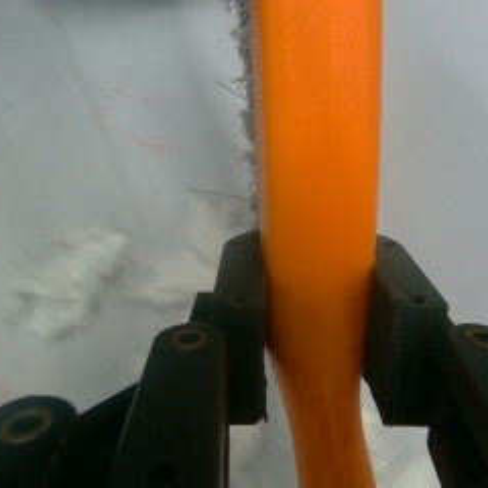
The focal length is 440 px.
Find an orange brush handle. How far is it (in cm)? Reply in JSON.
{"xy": [316, 35], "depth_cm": 7.5}
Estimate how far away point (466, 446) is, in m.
0.07
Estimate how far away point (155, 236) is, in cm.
21.6
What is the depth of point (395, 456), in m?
0.19
